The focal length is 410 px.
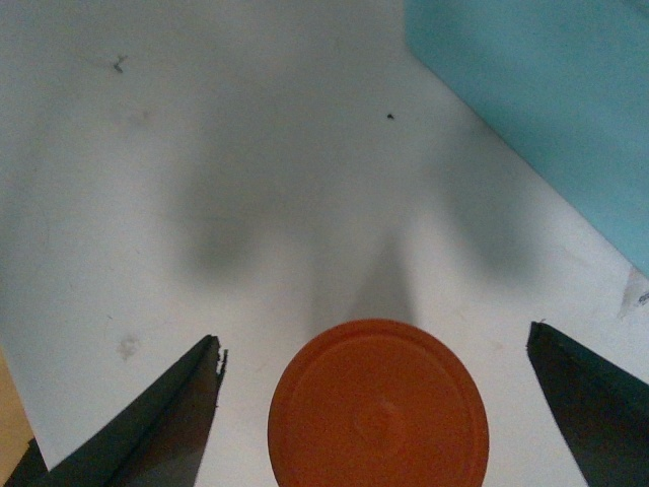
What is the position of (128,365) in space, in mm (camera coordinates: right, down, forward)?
(-82, 49, 167)

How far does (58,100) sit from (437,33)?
190 mm

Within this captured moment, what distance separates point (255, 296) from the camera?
0.170 meters

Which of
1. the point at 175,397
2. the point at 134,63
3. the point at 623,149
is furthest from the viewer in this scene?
the point at 134,63

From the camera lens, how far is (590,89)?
12.4cm

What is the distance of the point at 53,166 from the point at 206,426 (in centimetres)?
17.1

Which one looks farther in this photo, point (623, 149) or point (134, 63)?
point (134, 63)

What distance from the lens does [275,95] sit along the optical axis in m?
0.197

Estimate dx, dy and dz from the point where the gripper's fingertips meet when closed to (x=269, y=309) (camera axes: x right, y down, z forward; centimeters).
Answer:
(-3.1, 0.3, 6.7)

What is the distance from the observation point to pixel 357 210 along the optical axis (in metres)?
0.178

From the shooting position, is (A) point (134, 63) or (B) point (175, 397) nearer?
(B) point (175, 397)

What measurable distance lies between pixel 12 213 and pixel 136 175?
0.205ft

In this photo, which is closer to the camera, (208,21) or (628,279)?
(628,279)

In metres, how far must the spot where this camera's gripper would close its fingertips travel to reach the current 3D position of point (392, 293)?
0.070

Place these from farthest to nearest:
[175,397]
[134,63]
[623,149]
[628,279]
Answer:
[134,63] → [628,279] → [623,149] → [175,397]

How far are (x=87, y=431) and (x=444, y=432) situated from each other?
0.149 metres

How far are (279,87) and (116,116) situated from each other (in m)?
0.083

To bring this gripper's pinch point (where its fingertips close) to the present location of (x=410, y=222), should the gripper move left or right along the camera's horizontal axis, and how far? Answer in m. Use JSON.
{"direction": "right", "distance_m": 0.029}

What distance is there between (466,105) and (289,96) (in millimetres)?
85

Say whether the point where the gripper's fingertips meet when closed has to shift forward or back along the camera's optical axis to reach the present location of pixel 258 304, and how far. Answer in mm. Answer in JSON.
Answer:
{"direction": "forward", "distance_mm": 68}

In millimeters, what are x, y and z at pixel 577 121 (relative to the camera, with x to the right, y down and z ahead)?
(86, -44, 137)

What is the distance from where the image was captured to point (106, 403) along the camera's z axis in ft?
0.536

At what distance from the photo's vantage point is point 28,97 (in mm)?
209

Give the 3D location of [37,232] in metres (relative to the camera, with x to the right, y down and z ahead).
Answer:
(-0.135, -0.007, 0.187)

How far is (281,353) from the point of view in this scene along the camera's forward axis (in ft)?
0.533

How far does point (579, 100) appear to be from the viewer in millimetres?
130

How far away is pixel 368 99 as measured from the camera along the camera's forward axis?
0.194m
